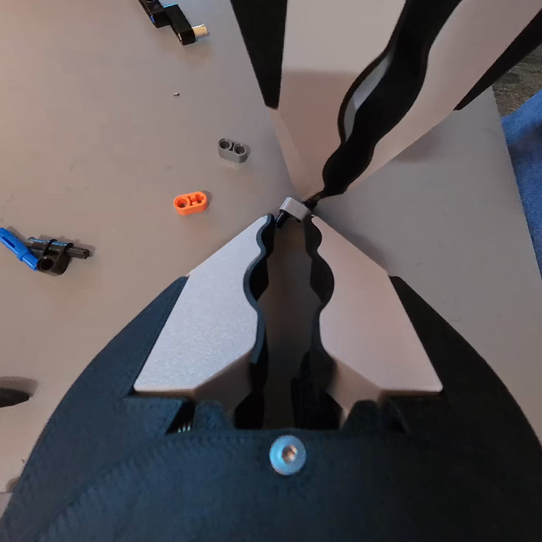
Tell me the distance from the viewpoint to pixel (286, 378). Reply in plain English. Looks like 143 millimeters.
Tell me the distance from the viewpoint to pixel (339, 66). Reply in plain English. Looks like 69 millimeters.
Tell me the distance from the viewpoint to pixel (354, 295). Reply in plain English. Looks like 86 millimeters.
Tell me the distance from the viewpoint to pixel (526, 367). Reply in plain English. Looks like 157 millimeters.
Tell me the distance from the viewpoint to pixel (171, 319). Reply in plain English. Looks like 83 millimeters.
